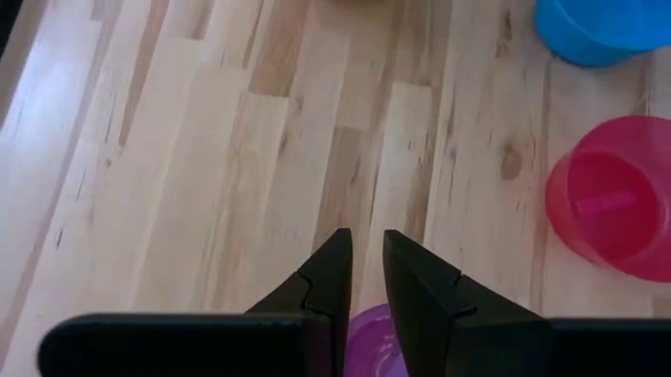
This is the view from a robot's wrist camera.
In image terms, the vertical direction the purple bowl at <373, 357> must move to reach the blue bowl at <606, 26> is up.
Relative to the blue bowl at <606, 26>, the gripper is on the left.
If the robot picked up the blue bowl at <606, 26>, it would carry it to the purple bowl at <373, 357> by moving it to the left in the frame.
